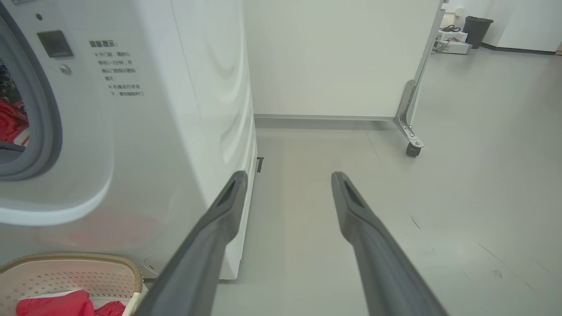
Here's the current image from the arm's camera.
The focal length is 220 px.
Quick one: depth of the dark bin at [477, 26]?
Roughly 203.5 cm
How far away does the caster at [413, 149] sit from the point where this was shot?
Roughly 73.8 cm
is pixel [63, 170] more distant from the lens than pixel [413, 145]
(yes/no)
No
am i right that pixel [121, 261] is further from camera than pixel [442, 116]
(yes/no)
No
